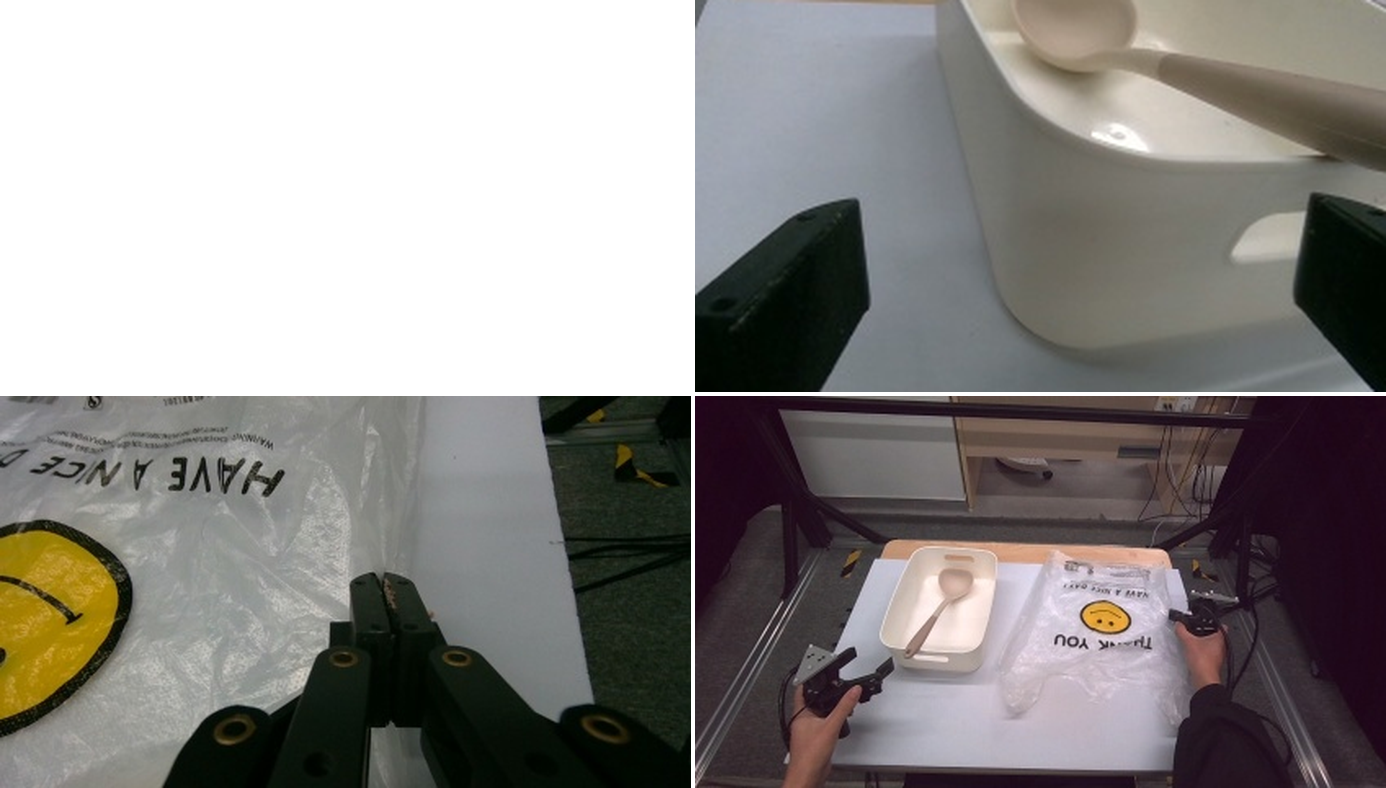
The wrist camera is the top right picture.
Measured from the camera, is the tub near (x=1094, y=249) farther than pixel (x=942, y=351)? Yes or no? No.
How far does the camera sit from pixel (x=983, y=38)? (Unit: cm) 14.7 centimeters.
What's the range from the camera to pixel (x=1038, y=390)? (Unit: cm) 17.0 centimeters.
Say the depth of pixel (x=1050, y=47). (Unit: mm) 327 millimeters.
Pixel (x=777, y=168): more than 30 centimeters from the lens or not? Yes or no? No.
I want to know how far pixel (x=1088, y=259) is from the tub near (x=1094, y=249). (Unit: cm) 0.4 centimeters.
